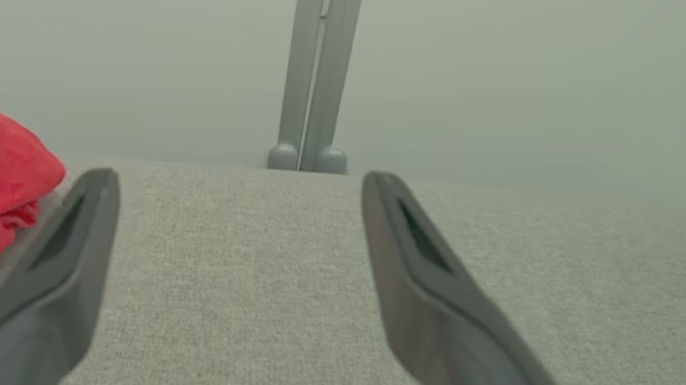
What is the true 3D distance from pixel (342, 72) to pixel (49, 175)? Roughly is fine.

~50cm

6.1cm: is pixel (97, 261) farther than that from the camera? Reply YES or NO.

YES

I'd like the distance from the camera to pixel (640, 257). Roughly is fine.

~45cm

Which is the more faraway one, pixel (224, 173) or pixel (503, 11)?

Pixel (503, 11)

